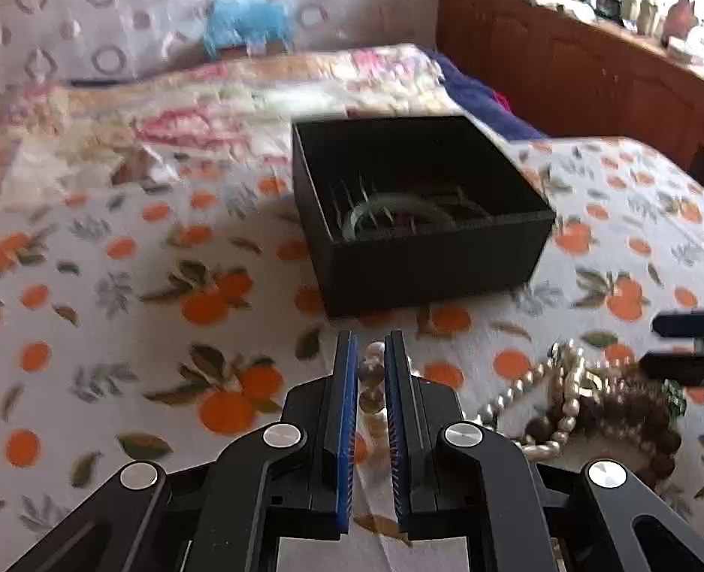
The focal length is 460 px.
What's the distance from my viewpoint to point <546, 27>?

From where the picture was taken, point <546, 27> is about 144.5 centimeters away.

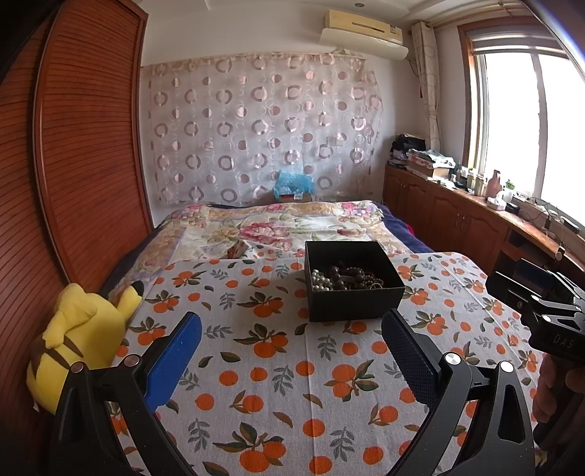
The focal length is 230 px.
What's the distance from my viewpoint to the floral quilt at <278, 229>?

From where the picture was taken, the floral quilt at <278, 229> is about 123.1 centimeters away.

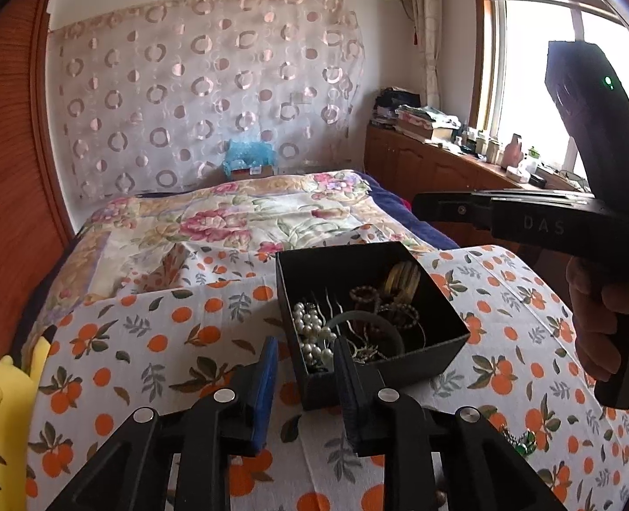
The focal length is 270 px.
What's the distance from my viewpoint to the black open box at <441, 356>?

From where the picture was taken, the black open box at <441, 356> is about 17.6 centimeters away.

